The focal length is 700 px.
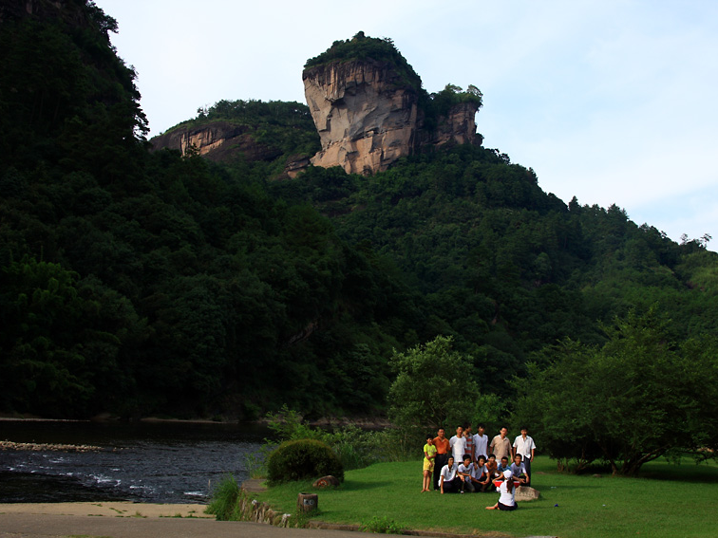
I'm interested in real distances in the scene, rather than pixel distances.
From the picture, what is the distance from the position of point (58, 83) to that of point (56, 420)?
3775cm

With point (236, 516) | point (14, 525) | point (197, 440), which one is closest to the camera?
point (14, 525)

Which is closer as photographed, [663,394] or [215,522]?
[215,522]

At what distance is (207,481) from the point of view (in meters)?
26.2

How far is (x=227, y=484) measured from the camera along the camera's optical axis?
1837 cm

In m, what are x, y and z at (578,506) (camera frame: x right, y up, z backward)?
(4.62, -4.99, -14.63)

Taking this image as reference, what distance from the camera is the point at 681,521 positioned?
12.9 metres

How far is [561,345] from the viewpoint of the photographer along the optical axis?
101ft

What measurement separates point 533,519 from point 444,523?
5.67 ft

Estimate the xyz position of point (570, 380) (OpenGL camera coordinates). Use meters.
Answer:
(7.41, -3.90, -24.41)

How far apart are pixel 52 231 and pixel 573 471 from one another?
1706 inches

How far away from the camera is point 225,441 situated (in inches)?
1656

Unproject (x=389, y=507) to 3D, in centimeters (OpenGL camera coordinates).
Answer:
(64, -497, -1450)

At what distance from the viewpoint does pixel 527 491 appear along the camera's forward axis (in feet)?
52.6

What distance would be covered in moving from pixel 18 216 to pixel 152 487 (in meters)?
34.7

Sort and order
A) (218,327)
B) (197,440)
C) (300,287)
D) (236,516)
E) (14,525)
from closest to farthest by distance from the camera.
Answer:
(14,525) → (236,516) → (197,440) → (218,327) → (300,287)

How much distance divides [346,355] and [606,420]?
194 ft

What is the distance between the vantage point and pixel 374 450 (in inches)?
1220

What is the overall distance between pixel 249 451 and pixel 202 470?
350 inches

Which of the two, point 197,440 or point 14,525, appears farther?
point 197,440

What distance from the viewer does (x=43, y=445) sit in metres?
31.7

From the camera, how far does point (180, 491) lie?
2341 centimetres

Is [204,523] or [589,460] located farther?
[589,460]
